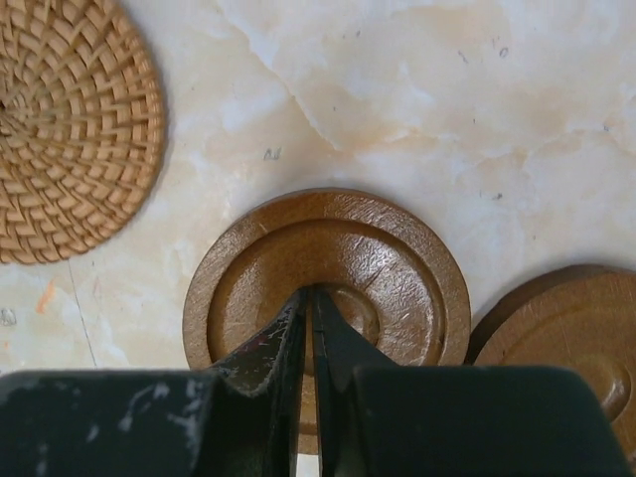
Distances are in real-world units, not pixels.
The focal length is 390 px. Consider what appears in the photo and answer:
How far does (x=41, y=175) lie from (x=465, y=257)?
6.25 inches

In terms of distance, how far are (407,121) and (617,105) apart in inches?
3.10

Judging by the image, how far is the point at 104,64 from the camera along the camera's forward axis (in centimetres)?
12.6

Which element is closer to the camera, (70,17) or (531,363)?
(70,17)

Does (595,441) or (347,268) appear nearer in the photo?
(595,441)

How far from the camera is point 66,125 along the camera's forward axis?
130mm

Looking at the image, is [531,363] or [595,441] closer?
[595,441]

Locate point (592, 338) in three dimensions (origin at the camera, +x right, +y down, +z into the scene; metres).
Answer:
(0.112, 0.039, 0.157)

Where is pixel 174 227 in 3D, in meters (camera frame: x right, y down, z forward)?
(-0.054, -0.006, 0.146)

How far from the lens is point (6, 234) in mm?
138

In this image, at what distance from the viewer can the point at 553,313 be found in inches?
5.94

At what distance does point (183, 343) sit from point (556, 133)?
0.529ft

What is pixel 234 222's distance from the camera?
0.146m

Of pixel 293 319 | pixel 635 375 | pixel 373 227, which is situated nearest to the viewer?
pixel 293 319

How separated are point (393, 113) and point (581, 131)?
0.072 metres

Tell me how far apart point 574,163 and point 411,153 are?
0.209 feet

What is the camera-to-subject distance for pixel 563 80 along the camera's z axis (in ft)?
0.457

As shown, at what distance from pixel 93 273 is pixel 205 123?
7.2 centimetres

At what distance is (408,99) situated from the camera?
138 mm

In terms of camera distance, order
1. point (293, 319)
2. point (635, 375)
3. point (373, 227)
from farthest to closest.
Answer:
point (635, 375) → point (373, 227) → point (293, 319)

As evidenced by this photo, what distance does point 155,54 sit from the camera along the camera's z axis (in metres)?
0.131

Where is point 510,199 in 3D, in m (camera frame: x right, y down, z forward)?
(0.074, -0.016, 0.149)

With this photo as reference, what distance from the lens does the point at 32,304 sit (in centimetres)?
15.1
